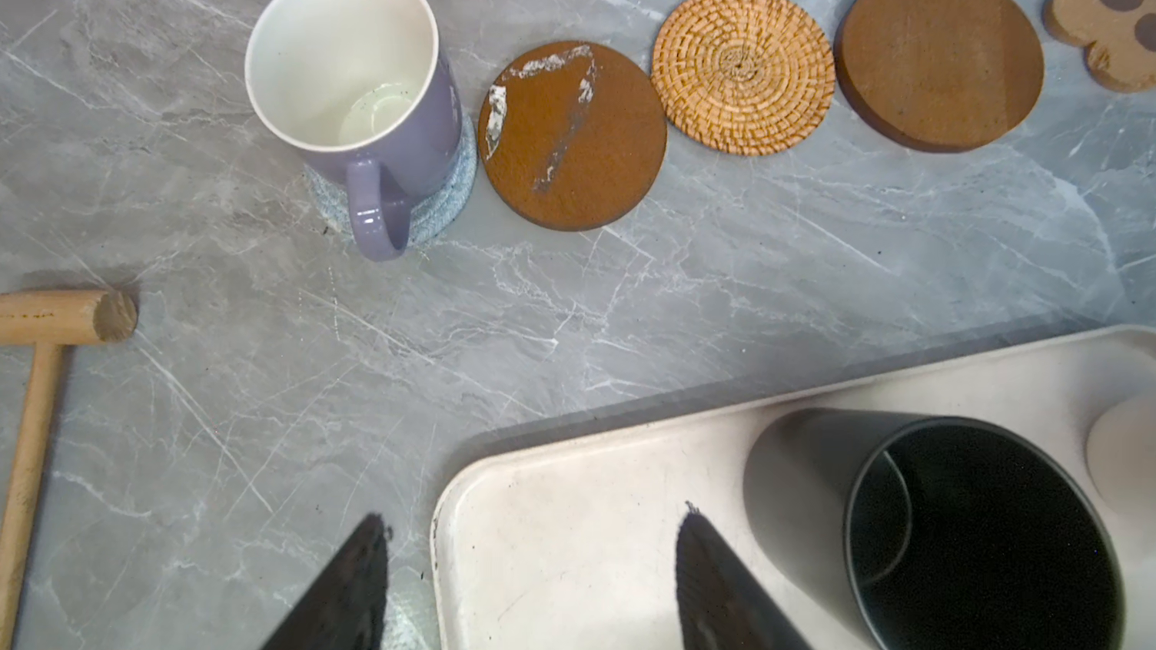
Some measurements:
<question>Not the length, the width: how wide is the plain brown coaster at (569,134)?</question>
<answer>It measures about 10.8 cm.</answer>
